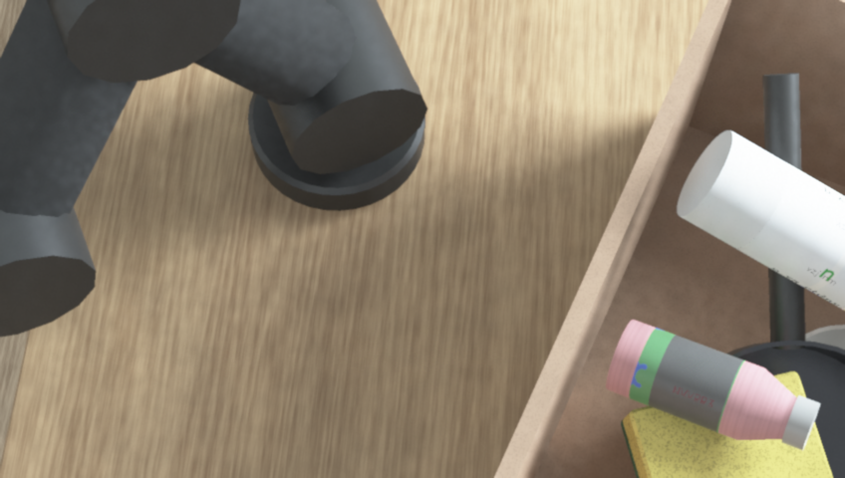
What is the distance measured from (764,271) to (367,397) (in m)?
0.313

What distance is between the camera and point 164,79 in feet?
3.915

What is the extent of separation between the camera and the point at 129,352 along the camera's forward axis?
109.7 cm

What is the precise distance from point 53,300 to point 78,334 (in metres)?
0.137

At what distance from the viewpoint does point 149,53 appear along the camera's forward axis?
87.4cm

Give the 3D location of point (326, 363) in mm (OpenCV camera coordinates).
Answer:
(-70, 91, 1094)

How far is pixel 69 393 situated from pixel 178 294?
4.24 inches

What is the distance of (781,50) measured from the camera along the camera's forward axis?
103.8 cm

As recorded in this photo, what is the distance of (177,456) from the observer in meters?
1.064

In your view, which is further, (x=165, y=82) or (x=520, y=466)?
(x=165, y=82)

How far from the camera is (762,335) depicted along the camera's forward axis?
1.101m

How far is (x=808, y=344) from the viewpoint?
3.073 feet

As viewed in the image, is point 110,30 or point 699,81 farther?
point 699,81

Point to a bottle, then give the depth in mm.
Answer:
(707, 387), 880 mm

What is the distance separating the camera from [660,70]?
119.8 centimetres

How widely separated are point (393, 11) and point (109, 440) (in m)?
0.415

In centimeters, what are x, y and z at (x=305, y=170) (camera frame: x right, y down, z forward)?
(-8.8, -5.1, 112.0)

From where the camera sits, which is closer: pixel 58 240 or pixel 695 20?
pixel 58 240
